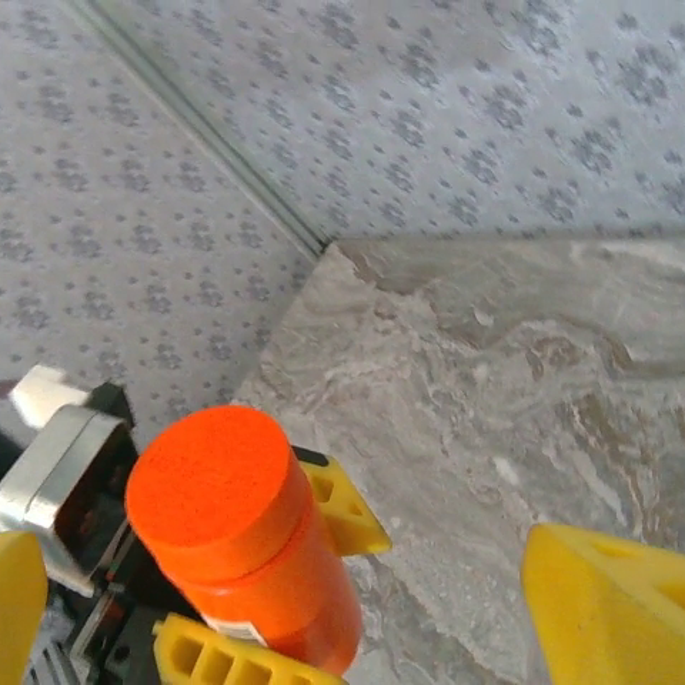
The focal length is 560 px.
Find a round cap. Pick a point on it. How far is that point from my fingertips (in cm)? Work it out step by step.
Where the fingertips would meet: pixel (283, 554), depth ≈ 9.3 cm
Round cap: pixel (220, 495), depth ≈ 15.0 cm
Forward = object depth - fingertip depth = 15.0 - 9.3 = 5.7 cm
Right of the fingertips ≈ -1.6 cm
Down from the fingertips ≈ 0.6 cm
Total distance = √(forward² + right² + down²) = √(5.7² + (-1.6)² + 0.6²) = 6.0 cm
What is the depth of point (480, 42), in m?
0.46
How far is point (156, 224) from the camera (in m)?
0.80
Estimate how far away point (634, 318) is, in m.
0.49
